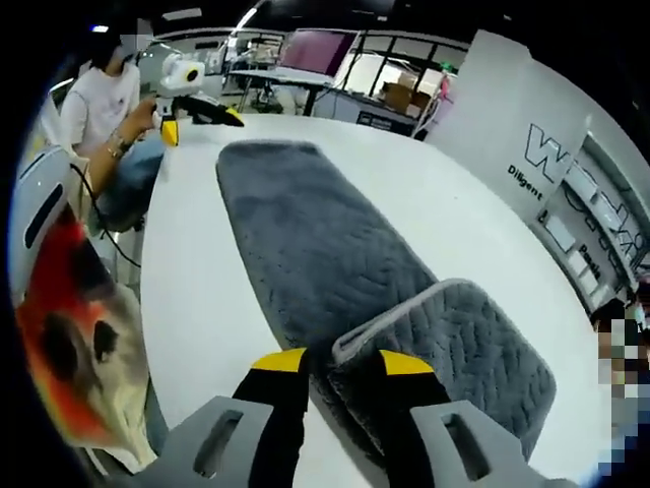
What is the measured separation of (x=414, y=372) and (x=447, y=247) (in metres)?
0.25

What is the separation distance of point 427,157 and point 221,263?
0.76 metres

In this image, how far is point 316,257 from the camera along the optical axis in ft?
0.61

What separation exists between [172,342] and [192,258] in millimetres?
76

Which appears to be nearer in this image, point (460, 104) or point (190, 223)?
point (190, 223)

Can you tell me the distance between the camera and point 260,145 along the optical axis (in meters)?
0.28

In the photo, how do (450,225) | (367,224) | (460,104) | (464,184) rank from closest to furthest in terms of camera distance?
(367,224)
(450,225)
(464,184)
(460,104)

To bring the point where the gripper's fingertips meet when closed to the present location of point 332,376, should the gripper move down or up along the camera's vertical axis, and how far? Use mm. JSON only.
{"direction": "down", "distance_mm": 22}

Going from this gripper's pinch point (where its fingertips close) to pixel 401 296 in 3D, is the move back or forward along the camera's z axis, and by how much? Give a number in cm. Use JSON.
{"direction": "forward", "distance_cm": 5.8}

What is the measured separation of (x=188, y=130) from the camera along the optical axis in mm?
335

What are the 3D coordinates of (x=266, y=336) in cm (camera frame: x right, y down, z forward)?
(-4.9, 5.8, 13.7)

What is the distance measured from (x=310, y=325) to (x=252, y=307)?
1.79 inches

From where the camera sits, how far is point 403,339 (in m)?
0.14

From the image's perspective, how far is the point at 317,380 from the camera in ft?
0.41

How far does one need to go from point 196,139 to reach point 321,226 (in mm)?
336

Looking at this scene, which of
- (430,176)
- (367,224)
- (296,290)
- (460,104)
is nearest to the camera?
(296,290)

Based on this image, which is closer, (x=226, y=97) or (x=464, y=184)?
(x=464, y=184)

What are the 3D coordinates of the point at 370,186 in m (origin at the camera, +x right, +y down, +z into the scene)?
(0.055, -0.109, 0.338)

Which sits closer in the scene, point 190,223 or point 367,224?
point 190,223

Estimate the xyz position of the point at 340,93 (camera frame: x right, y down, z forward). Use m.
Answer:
(0.046, -1.827, 1.956)

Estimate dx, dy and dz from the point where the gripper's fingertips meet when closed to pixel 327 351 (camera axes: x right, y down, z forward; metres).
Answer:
(-0.018, 0.012, 0.009)

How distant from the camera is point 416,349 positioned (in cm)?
13.8

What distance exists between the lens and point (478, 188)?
2.242ft

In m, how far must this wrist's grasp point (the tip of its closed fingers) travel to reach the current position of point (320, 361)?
0.03

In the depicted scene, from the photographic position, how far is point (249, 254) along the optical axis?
177 millimetres

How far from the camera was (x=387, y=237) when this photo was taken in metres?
0.23

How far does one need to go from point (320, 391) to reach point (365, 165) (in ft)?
1.29
